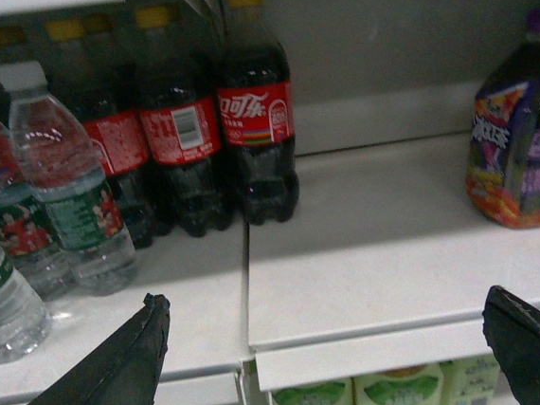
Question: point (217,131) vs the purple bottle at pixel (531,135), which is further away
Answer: point (217,131)

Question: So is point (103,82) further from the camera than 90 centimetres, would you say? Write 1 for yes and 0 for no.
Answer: 0

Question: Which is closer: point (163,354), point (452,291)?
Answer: point (163,354)

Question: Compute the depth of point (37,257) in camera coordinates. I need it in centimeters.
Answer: about 37 centimetres

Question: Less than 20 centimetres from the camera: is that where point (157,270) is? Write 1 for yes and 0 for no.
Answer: 0

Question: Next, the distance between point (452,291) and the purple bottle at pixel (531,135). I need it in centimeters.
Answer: about 16 centimetres

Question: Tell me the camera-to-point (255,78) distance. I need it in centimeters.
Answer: about 37 centimetres

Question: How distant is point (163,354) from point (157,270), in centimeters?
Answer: about 33 centimetres

